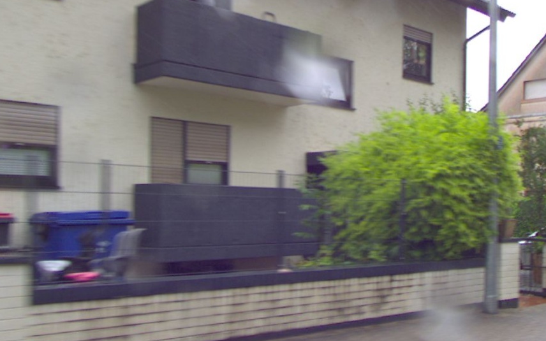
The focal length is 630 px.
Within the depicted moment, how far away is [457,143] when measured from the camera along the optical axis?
8.75m

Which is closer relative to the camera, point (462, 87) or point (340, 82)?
point (340, 82)

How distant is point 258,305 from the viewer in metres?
6.61

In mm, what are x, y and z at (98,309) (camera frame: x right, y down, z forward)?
(-1543, 1185, 5570)

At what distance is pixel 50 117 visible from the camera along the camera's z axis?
9973 millimetres

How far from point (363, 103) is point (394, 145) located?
5.26m

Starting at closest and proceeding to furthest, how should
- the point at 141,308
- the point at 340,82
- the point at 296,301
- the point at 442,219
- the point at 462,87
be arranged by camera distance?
the point at 141,308
the point at 296,301
the point at 442,219
the point at 340,82
the point at 462,87

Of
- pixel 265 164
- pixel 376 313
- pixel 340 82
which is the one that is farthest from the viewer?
pixel 340 82

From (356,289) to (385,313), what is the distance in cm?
60

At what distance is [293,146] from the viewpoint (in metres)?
13.1

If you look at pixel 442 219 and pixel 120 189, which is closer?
pixel 442 219

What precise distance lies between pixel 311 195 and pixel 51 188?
3.99m

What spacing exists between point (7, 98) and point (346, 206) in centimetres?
526

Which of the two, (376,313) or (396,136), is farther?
(396,136)

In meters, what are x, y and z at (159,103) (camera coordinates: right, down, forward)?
(-1.99, -1.11, 11.19)

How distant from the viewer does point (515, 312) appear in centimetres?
874

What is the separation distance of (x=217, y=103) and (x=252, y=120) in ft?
2.82

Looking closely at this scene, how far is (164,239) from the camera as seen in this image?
10026 millimetres

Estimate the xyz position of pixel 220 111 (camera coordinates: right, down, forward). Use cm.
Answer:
(-98, -105, 1201)

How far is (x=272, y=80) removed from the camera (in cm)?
1148

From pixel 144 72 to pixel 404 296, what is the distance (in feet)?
18.0

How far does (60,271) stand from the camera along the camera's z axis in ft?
21.3

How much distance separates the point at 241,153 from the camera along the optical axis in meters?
12.3
